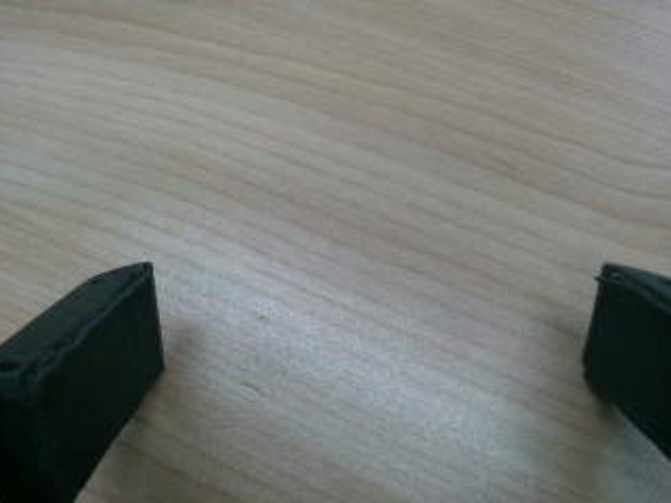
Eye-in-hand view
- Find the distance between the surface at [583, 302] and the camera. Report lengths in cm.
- ~10.4 cm.
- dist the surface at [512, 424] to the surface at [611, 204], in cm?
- ~6.2 cm.
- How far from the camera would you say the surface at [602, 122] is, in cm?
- ~12.7 cm.
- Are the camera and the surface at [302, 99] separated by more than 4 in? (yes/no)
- Yes.
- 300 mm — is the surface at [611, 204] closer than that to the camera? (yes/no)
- Yes.
